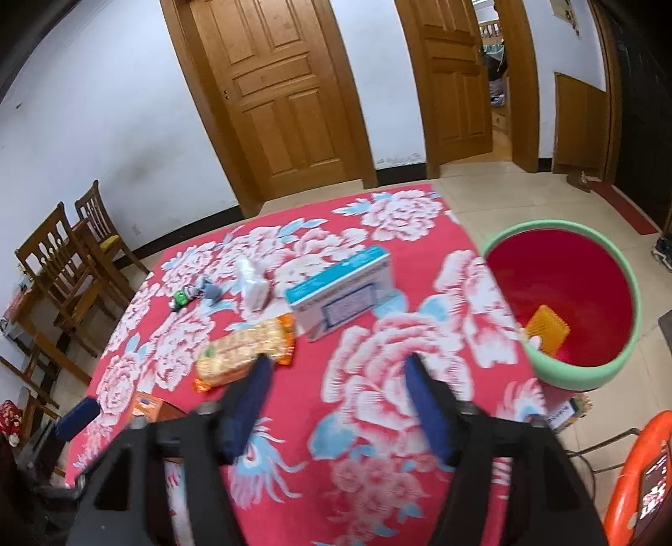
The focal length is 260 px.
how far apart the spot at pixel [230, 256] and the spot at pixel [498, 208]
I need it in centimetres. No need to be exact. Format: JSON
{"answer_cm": 140}
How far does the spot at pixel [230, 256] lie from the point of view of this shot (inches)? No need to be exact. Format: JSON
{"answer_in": 14}
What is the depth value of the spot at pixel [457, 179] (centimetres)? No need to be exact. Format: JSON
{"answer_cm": 149}
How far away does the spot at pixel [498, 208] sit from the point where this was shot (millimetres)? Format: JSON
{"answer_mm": 1180}
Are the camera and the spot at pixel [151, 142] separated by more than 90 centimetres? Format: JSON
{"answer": true}
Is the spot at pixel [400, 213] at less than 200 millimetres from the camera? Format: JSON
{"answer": false}
